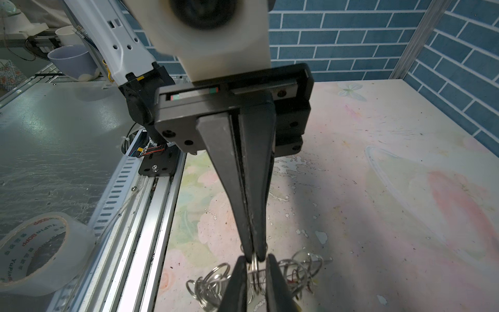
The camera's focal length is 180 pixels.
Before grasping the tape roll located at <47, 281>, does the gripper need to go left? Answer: Yes.
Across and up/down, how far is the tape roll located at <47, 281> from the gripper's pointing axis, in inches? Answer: Left by 10.3 inches, then down by 5.4 inches.
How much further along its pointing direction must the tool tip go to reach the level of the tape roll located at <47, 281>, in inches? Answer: 3.1 inches.
